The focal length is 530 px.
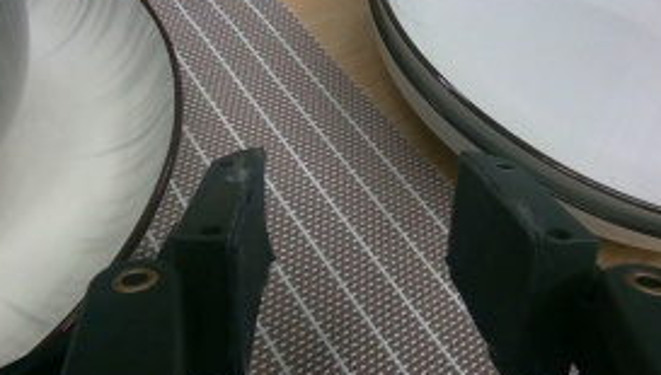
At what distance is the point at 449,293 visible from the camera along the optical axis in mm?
149

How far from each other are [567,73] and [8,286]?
0.194 m

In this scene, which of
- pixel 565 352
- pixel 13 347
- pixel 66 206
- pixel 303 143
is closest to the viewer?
pixel 565 352

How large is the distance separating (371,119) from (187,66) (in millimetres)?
67

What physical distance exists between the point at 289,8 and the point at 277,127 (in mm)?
65

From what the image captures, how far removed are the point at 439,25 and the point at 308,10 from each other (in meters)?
0.053

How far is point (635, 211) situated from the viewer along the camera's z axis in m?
0.129

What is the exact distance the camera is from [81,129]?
0.491 ft

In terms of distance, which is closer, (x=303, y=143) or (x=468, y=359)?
(x=468, y=359)

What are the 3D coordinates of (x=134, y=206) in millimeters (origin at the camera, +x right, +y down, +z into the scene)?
(-47, 5, 124)

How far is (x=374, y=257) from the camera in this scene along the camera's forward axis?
152 mm

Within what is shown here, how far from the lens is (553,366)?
0.070 metres

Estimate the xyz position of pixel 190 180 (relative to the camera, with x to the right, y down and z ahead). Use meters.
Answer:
(-0.042, -0.002, 0.156)

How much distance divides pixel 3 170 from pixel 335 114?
0.102 m

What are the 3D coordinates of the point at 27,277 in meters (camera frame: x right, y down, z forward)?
(-0.072, 0.021, 0.122)

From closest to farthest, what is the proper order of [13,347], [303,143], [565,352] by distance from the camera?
1. [565,352]
2. [13,347]
3. [303,143]

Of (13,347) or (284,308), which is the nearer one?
(13,347)

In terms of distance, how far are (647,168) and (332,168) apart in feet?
0.342

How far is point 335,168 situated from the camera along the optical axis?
168 mm

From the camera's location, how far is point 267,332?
134 mm

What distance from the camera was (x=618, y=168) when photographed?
0.173 meters

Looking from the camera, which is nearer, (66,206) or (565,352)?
(565,352)

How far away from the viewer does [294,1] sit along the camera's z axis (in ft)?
0.704
